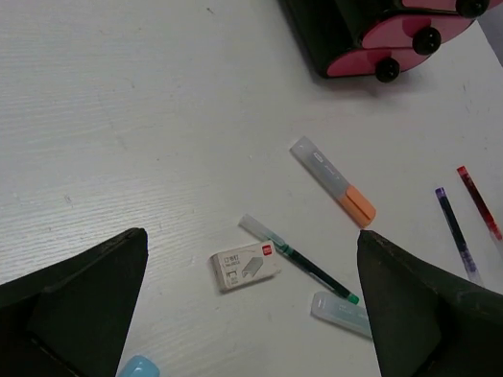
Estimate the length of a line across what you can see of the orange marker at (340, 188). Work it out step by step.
Physical size ≈ 11.4 cm
Opposite edges: (298, 142), (370, 221)
Size in the image = √((370 - 298)² + (221 - 142)²) = 107 px
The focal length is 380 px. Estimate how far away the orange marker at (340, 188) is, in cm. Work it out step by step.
Depth = focal length · physical size / size in the image = 380 · 11.4 / 107 = 40.5 cm
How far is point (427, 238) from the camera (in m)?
0.45
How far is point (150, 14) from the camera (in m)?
0.38
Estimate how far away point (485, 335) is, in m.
0.06
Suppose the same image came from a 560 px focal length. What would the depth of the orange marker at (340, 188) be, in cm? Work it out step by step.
Depth = focal length · physical size / size in the image = 560 · 11.4 / 107 = 59.7 cm
